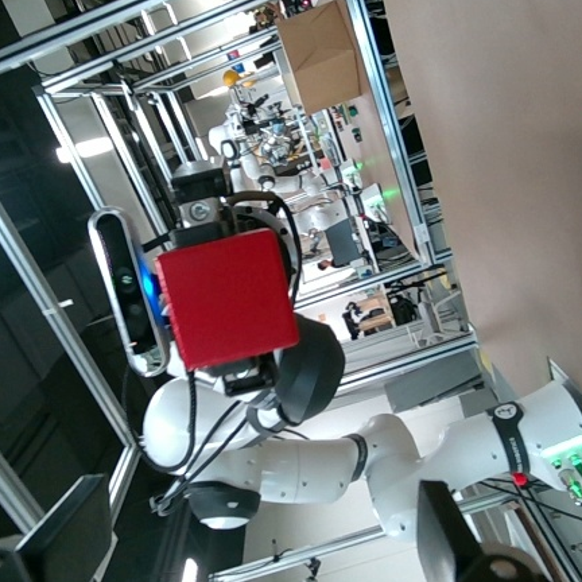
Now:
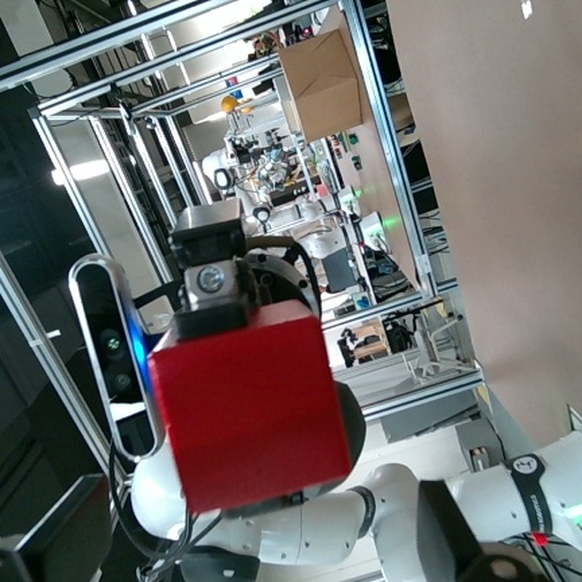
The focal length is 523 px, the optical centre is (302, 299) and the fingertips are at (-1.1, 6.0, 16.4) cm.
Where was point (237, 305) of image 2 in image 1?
[217, 224]
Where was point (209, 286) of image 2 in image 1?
[198, 216]
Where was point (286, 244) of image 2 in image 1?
[269, 198]
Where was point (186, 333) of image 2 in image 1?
[182, 243]
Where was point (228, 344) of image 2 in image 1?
[211, 251]
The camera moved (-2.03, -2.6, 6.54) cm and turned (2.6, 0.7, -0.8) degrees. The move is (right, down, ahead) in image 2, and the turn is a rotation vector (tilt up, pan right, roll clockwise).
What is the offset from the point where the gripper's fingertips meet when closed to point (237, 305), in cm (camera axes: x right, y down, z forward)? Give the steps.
In image 1: (217, 224)
Lens distortion: small
With the camera's turn undone = (217, 224) rotated by (-2.6, -0.7, 0.8) degrees = (212, 247)
Parallax in y = 247 - 305 = -58 px
Pixels from centre = 247 - 299 = -52 px
Depth = (focal length · move down - pixels from centre · move ahead) / parallax = (523 · (-2.6) - (-52) · 6.54) / (-58) = (-1359.8 - (-340.08)) / (-58) = -1019.72 / (-58) = 17.6 cm
Right of the camera = (x - centre x) · depth / focal length = (237 - 302) · 17.6 / 523 = -2.2 cm
Down from the camera = (y - centre y) · depth / focal length = (305 - 299) · 17.6 / 523 = 0.2 cm
From the fingertips = (right, down, depth) - fingertips = (-2.2, 0.2, 17.6) - (-1.1, 6.0, 16.4) = (-1.1, -5.8, 1.2) cm
Between the fingers? no
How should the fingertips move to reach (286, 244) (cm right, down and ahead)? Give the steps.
In image 1: (269, 198)
Lens distortion: small
With the camera's turn undone = (269, 198) rotated by (-2.6, -0.7, 0.8) degrees = (264, 222)
Parallax in x = 264 - 286 = -22 px
Pixels from centre = 264 - 302 = -38 px
Depth = (focal length · move right - pixels from centre · move ahead) / parallax = (523 · (-2.03) - (-38) · 6.54) / (-22) = (-1061.69 - (-248.52)) / (-22) = -813.17 / (-22) = 37.0 cm
Right of the camera = (x - centre x) · depth / focal length = (286 - 302) · 37.0 / 523 = -1.1 cm
Down from the camera = (y - centre y) · depth / focal length = (244 - 299) · 37.0 / 523 = -3.9 cm
From the fingertips = (right, down, depth) - fingertips = (-1.1, -3.9, 37.0) - (-1.1, 6.0, 16.4) = (0.0, -9.9, 20.6) cm
Between the fingers? no
